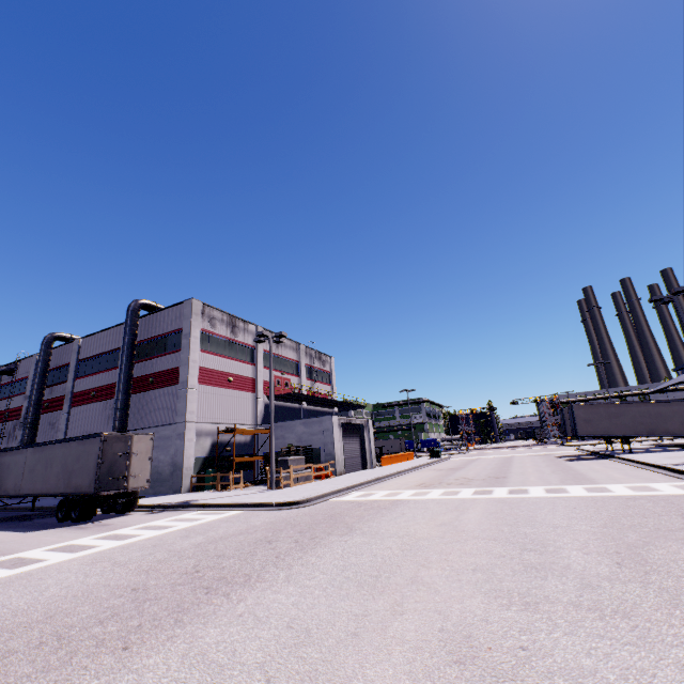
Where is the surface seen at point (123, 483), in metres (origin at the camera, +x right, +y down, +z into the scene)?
(-10.56, 6.84, 16.53)

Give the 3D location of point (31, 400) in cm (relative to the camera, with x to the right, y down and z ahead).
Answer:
(-2976, 558, 3278)

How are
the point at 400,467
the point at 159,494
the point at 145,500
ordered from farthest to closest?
the point at 400,467 > the point at 159,494 > the point at 145,500

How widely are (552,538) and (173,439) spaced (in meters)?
25.1

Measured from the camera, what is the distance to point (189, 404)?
84.8ft

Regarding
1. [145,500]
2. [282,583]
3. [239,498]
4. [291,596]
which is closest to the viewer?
[291,596]

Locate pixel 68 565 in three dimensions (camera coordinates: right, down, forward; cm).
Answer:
(-696, 570, 871)

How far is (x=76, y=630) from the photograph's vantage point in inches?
202

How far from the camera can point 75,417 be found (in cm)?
3209

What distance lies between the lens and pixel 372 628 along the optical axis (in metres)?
4.46

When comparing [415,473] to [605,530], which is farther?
[415,473]

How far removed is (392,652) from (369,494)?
14306mm

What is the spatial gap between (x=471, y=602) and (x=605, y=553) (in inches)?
137

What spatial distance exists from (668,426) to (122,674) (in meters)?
35.9

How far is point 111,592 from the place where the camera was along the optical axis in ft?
21.5

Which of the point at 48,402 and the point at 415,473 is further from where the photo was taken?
the point at 48,402

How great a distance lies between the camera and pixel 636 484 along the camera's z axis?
13.8m

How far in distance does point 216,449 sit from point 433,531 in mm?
22402

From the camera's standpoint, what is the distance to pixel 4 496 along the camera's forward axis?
65.2ft

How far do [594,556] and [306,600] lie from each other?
5.35m

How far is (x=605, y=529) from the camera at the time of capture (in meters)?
8.00

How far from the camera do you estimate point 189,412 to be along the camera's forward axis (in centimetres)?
2573

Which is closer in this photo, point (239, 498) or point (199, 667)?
point (199, 667)
